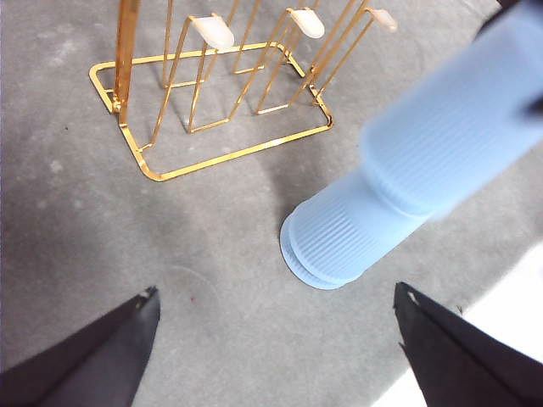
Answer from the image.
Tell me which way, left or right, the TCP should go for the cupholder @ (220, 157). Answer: The answer is left.
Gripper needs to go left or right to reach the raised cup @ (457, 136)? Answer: The raised cup @ (457, 136)? right.
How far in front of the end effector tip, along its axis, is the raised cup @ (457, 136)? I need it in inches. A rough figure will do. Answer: Looks like 4 in.
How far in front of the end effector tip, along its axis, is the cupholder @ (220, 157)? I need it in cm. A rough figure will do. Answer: 26 cm.
